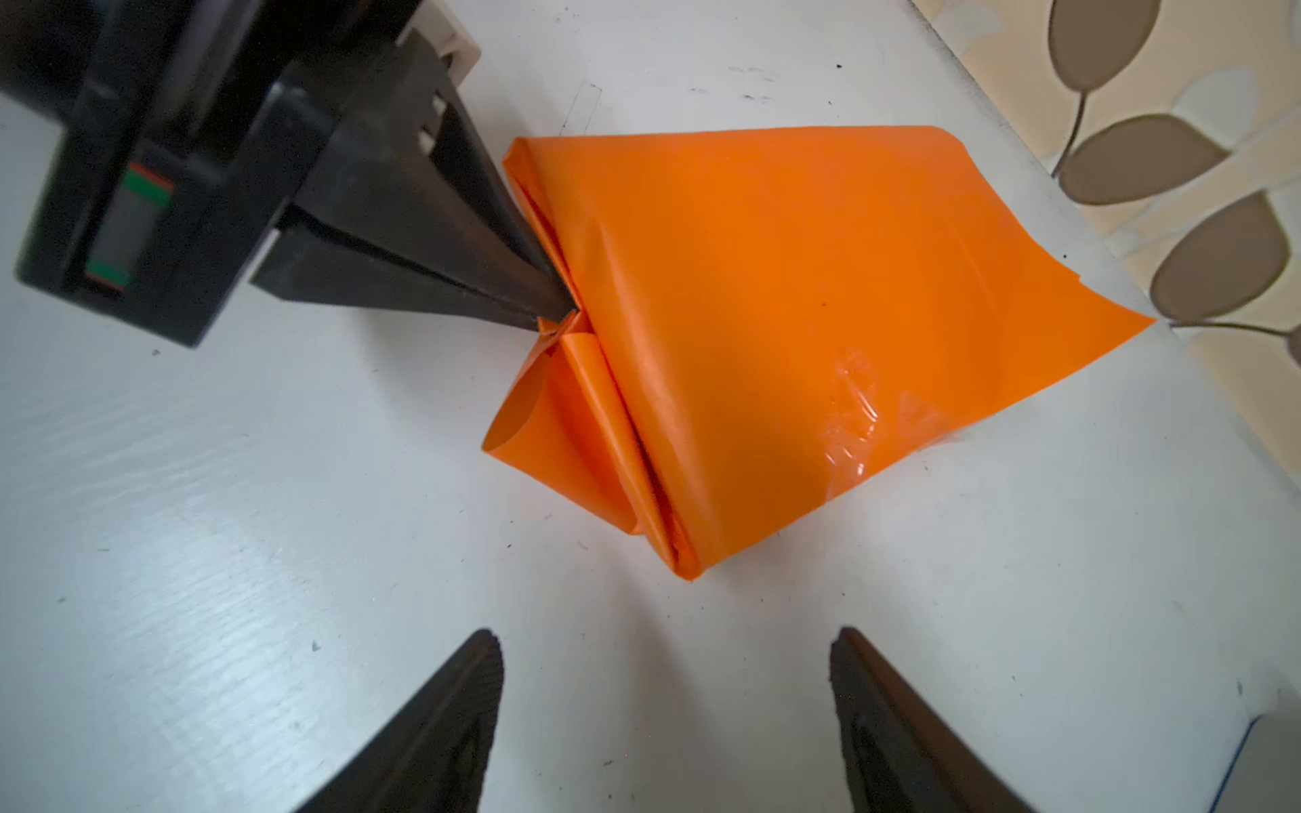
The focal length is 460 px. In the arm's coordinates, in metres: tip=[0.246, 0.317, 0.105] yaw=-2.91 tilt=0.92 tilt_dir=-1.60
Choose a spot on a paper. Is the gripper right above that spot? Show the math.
Paper: pixel (810, 317)
Going straight down, the gripper lands at: (585, 634)
Offset right in the image ≈ 0.056 m
Offset up in the image ≈ 0.092 m
Image right, in the arm's axes = (cos(yaw), sin(yaw)) = (cos(-2.91), sin(-2.91)) = (-0.973, -0.230)
Image up, in the arm's axes = (-sin(yaw), cos(yaw)) = (0.230, -0.973)
Move = offset right × image right + offset up × image up = 0.056 × (-0.973, -0.230) + 0.092 × (0.230, -0.973) = (-0.033, -0.102) m
Goal = tip + move = (0.246, 0.317) + (-0.033, -0.102) = (0.213, 0.215) m
Distance to move = √((-0.033)² + (-0.102)²) = 0.107 m
Lined up (within 0.02 m)? 0.107 ≥ 0.02, so no
